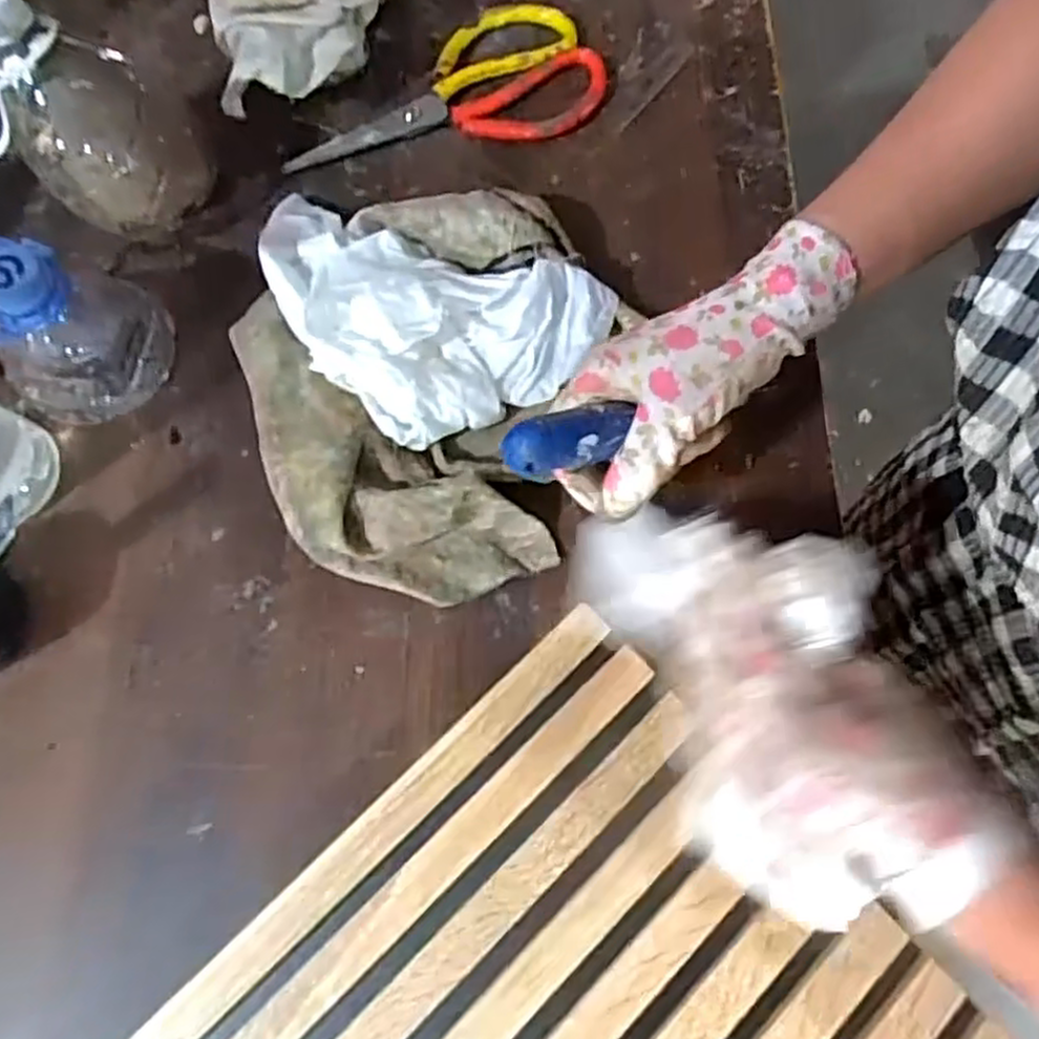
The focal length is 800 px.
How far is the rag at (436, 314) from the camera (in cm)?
43.4
